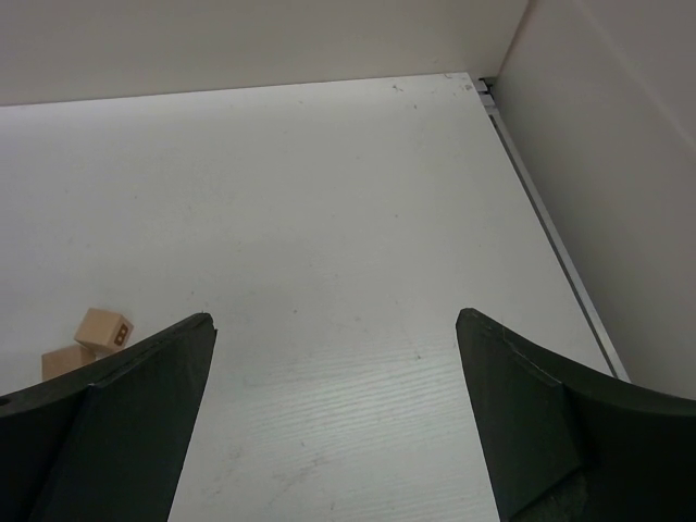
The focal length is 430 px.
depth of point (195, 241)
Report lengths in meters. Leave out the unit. 0.442
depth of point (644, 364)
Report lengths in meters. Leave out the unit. 0.433
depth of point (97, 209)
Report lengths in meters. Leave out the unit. 0.454
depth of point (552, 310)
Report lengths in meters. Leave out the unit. 0.429
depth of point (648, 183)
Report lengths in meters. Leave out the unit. 0.403
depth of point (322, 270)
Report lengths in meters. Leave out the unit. 0.435
